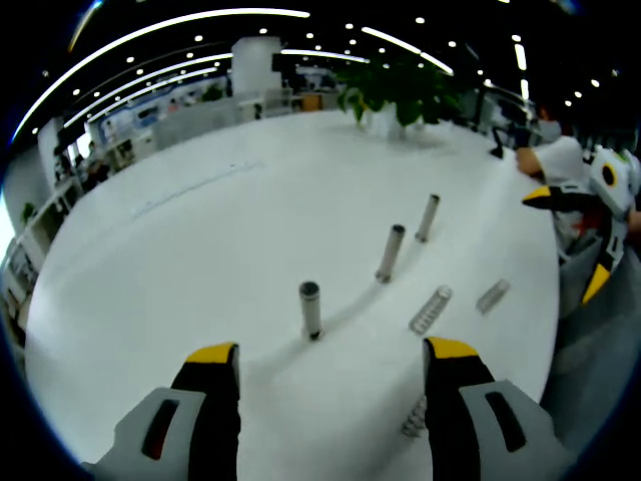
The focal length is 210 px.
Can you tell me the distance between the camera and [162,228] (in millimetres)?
246

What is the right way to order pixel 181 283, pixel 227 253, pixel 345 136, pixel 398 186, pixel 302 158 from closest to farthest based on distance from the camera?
pixel 181 283 → pixel 227 253 → pixel 398 186 → pixel 302 158 → pixel 345 136

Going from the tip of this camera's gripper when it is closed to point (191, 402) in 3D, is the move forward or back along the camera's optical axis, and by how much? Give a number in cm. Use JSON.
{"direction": "back", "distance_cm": 6.4}

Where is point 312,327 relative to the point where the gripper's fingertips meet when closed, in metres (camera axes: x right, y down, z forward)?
(-0.013, -0.003, 0.021)

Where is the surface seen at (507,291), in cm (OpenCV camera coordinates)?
(20.4, 5.2, 17.3)

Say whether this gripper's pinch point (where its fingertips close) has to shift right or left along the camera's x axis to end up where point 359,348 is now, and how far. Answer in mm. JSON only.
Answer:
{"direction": "right", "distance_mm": 20}

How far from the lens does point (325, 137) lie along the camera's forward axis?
1.833 ft

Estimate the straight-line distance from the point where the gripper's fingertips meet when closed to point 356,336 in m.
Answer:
0.04

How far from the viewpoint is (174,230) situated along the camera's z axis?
0.24 metres

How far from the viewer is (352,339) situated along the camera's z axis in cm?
15.0

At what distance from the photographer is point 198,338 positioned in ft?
0.46

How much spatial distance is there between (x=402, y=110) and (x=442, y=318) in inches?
20.79

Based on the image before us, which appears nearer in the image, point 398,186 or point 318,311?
point 318,311

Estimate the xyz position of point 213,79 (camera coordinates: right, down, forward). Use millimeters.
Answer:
(-2715, -3974, 3386)

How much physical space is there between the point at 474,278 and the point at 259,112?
9.907 feet

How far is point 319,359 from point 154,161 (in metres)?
0.82

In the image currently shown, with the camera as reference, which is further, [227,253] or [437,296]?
[227,253]

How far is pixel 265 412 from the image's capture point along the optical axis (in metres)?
0.10

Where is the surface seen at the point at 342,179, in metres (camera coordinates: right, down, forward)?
(0.025, -0.110, 0.345)

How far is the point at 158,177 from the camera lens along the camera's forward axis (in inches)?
15.79

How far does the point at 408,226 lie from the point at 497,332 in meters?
0.17

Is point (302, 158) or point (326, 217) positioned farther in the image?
point (302, 158)

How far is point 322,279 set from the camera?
19.3 cm

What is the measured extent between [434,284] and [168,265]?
0.29 m

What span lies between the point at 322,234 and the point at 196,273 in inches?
5.68

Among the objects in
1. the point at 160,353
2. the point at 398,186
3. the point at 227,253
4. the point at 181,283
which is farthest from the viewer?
the point at 398,186

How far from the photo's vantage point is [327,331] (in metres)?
0.15
